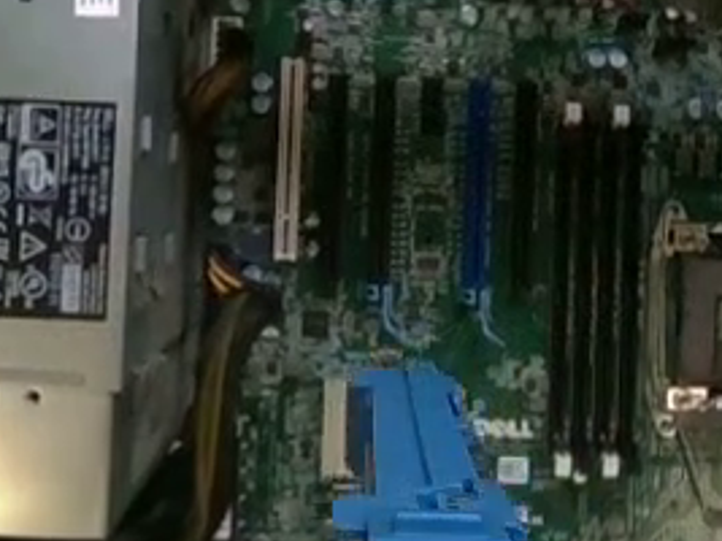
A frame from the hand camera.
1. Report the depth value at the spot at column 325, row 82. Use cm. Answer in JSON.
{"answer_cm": 45.6}
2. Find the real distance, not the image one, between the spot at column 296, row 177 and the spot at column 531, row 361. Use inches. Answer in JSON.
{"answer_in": 5.2}
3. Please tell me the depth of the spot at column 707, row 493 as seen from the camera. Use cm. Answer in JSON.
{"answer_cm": 47.9}
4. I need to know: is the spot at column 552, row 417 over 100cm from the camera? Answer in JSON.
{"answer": false}
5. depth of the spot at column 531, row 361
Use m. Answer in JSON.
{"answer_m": 0.472}
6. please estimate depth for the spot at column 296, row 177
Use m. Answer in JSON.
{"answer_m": 0.450}
